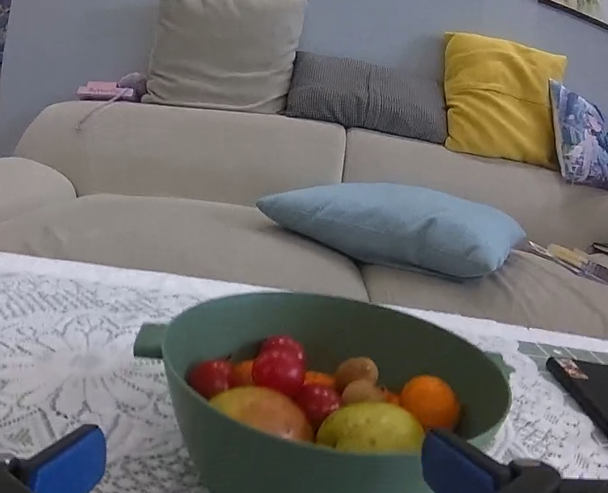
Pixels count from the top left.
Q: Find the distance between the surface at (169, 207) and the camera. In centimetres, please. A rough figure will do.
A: 106 cm
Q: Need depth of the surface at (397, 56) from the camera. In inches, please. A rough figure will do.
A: 60 in
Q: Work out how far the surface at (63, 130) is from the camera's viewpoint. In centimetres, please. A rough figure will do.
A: 134 cm
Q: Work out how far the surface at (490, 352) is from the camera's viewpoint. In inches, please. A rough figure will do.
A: 21 in
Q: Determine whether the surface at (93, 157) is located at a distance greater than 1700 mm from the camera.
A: no
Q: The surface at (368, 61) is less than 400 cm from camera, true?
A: yes
